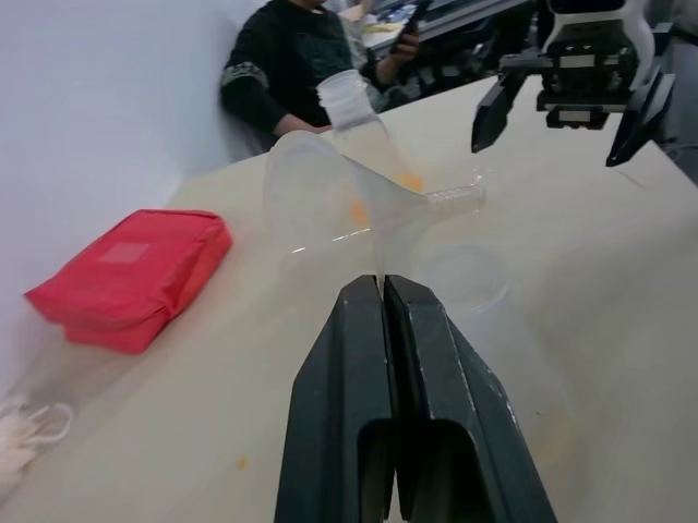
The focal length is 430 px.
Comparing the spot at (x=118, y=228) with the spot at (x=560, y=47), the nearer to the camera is the spot at (x=560, y=47).
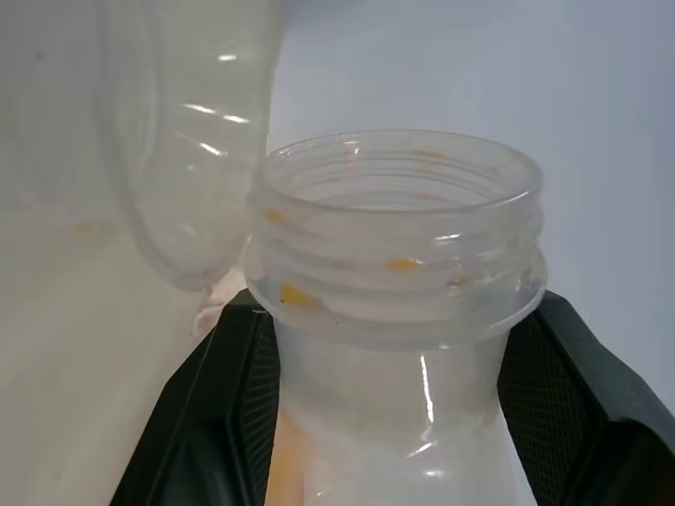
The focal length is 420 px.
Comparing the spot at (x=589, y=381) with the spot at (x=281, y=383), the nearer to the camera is the spot at (x=589, y=381).
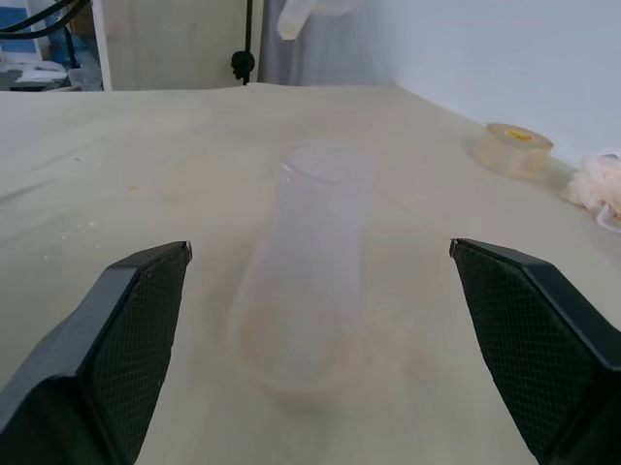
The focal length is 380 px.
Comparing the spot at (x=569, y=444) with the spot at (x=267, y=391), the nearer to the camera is the spot at (x=569, y=444).
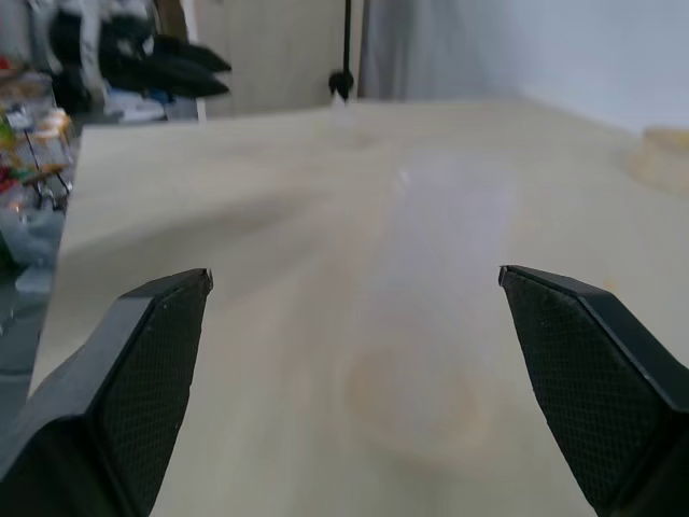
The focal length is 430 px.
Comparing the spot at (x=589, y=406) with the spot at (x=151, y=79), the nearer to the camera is the spot at (x=589, y=406).
